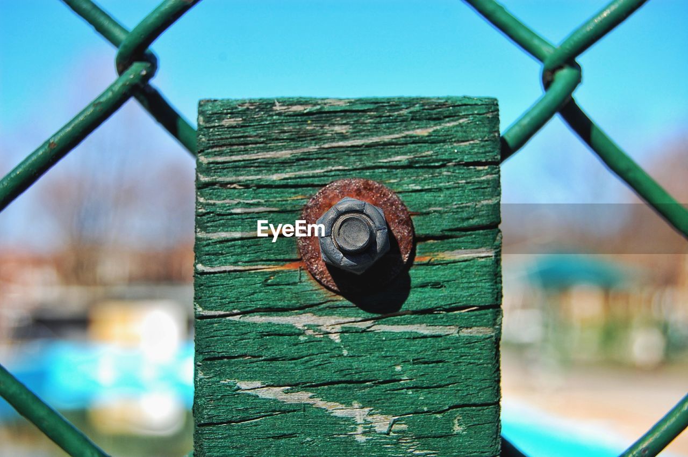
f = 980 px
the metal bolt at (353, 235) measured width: 1.4 cm
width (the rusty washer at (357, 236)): 2.3 cm
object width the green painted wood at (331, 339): 6.0 cm
